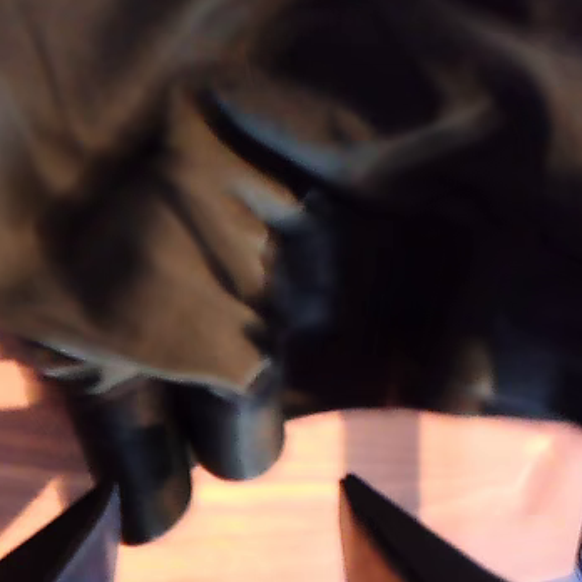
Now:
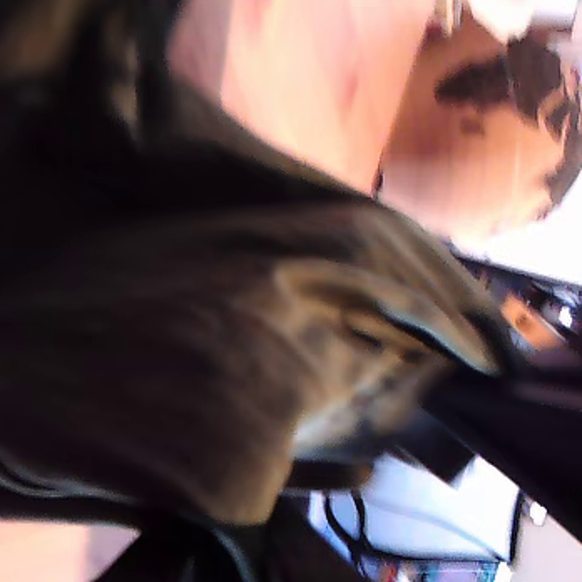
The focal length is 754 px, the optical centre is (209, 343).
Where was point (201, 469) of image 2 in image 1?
moved
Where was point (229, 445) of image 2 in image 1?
moved
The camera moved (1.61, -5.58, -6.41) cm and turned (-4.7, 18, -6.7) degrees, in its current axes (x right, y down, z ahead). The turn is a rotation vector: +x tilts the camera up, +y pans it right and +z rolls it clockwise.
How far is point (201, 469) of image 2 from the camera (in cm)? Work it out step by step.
Match in image 1: it moved, so can't triangulate
Estimated depth ≈ 11.2 cm
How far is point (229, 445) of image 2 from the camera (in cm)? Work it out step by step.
Match in image 1: it moved, so can't triangulate
Estimated depth ≈ 11.7 cm
